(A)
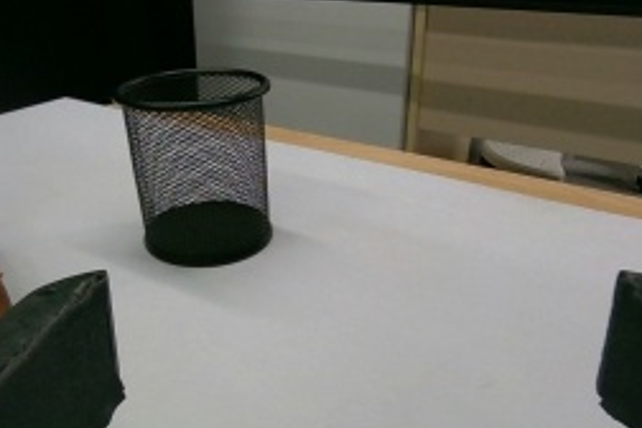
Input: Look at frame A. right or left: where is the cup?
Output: left
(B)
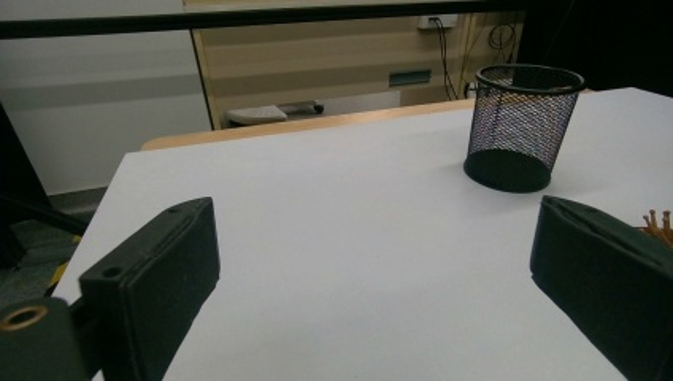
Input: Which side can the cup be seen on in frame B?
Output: right
